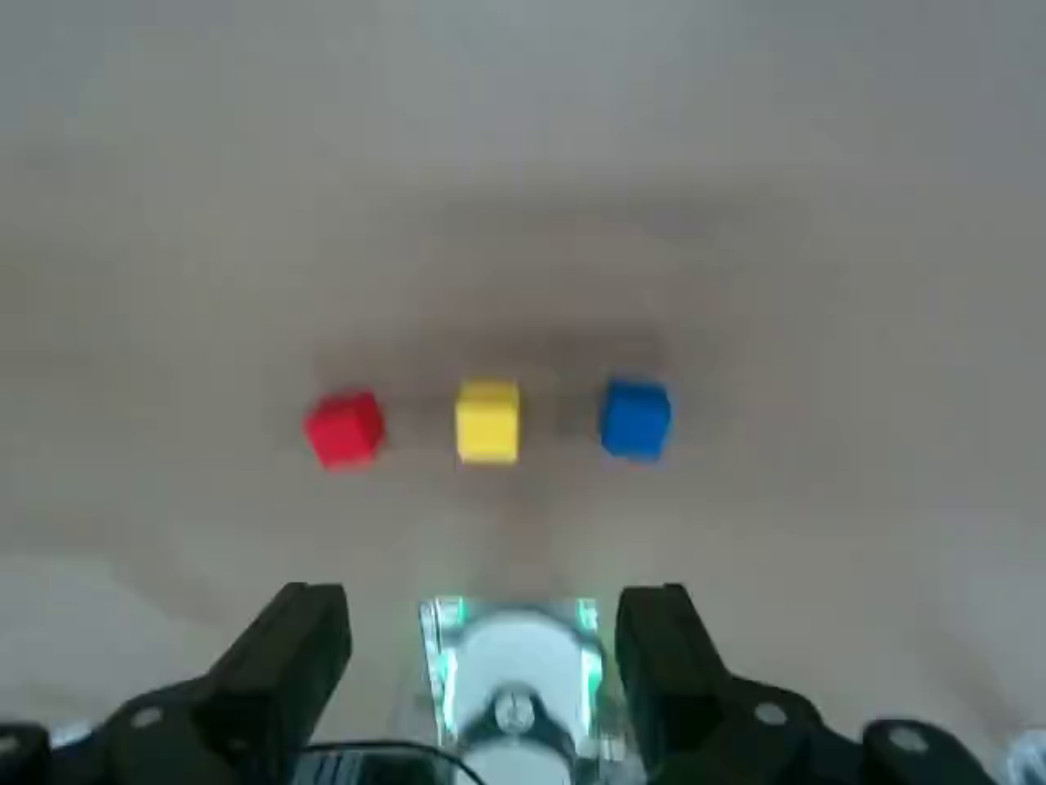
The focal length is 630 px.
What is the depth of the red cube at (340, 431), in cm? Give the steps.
Physical span ≈ 6.5 cm
Edges: (309, 437), (383, 424)
Span in the image = sqrt((383 - 309)^2 + (437 - 424)^2) = 75 px
Distance from the camera = focal length * physical span / span in the image = 630 * 6.5 / 75 = 54.6 cm
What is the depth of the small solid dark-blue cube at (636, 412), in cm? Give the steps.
Physical span ≈ 6.7 cm
Edges: (629, 456), (642, 382)
Span in the image = sqrt((642 - 629)^2 + (456 - 382)^2) = 75 px
Distance from the camera = focal length * physical span / span in the image = 630 * 6.7 / 75 = 56.3 cm
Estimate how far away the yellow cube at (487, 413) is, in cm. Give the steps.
Physical span ≈ 7.5 cm
Edges: (487, 381), (487, 462)
Span in the image = 462 - 381 = 81 px
Distance from the camera = focal length * physical span / span in the image = 630 * 7.5 / 81 = 58.3 cm
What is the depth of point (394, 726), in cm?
79.3
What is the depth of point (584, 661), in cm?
68.2
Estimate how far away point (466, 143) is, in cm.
47.3
